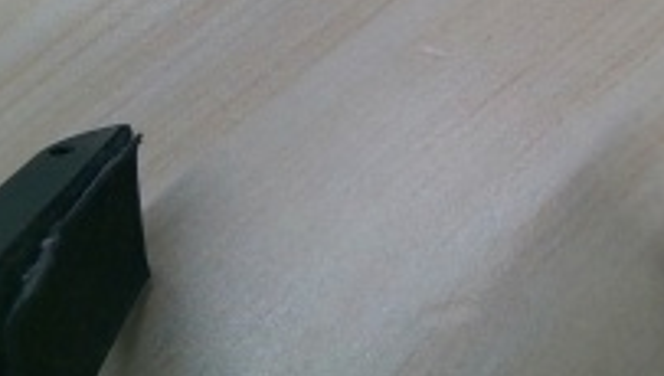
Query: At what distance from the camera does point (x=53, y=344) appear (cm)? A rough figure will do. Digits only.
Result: 7
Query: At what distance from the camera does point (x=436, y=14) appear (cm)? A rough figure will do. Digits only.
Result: 13
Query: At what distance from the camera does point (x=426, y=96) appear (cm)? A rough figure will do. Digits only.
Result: 12
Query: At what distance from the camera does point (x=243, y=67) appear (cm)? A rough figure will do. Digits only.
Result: 13
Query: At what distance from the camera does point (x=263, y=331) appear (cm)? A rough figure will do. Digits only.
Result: 11
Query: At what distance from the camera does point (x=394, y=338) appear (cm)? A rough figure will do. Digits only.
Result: 11
